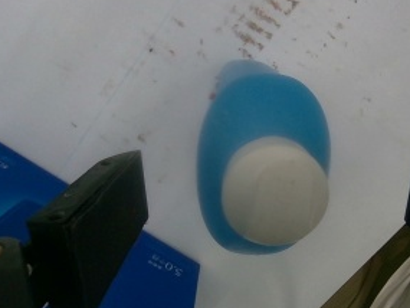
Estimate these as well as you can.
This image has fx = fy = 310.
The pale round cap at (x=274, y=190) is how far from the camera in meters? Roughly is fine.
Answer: It's roughly 0.09 m from the lens.
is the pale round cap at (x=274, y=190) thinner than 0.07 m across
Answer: yes
